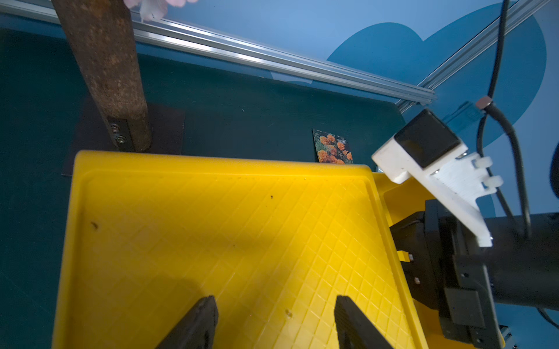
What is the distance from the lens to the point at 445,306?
5.45 inches

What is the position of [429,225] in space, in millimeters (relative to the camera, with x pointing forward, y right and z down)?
(156, 122, 31)

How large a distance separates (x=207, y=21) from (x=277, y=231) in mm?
431

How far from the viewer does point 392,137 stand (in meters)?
0.13

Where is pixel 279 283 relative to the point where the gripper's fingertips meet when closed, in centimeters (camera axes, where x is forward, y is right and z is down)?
(2.4, 0.1, 0.6)

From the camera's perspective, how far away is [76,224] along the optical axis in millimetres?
90

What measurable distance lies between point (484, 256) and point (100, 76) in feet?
1.13

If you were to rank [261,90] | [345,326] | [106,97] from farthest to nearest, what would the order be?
[261,90], [106,97], [345,326]

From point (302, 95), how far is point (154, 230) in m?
0.47

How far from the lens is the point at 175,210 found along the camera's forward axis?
110 mm

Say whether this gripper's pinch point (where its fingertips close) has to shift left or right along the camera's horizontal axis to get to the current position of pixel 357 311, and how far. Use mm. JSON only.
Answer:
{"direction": "right", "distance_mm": 32}

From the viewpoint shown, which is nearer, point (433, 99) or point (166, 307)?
point (166, 307)

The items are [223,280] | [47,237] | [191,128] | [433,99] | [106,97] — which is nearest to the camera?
[223,280]

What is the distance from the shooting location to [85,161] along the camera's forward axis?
0.10 metres

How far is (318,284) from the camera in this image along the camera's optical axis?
5.04 inches

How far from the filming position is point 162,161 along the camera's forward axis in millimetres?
112

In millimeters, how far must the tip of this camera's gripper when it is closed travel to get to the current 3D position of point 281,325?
30

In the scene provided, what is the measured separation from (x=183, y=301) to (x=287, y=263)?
2.39 inches

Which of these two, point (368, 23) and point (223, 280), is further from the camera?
point (368, 23)

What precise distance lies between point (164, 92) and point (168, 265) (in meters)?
0.35

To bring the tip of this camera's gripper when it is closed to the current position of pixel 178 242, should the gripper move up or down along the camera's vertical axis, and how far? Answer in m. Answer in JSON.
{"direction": "up", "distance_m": 0.020}

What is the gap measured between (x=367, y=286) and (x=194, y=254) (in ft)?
0.40

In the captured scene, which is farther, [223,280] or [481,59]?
[481,59]

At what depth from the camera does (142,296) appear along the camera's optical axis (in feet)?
0.30

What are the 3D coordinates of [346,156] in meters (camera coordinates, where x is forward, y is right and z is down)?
(0.488, 0.173, -0.063)

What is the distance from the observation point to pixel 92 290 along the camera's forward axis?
3.41 inches

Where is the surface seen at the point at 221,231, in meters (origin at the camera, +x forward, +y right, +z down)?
(0.116, -0.033, 0.027)
